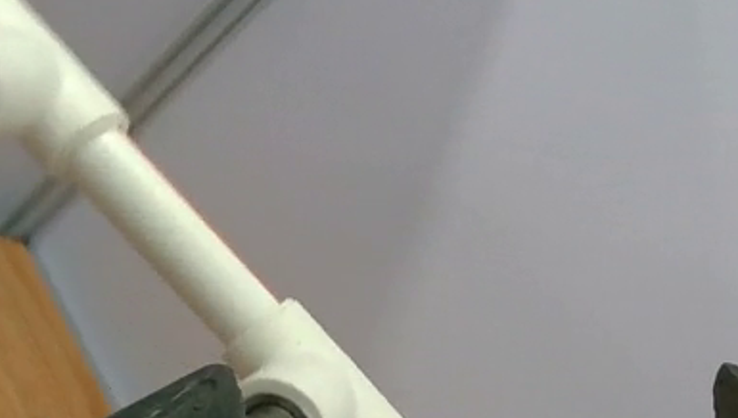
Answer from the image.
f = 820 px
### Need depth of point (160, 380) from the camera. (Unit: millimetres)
875 mm.

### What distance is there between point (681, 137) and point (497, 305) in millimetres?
Around 219 mm.

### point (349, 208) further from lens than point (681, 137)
Yep.

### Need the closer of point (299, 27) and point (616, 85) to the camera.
Point (616, 85) is closer.

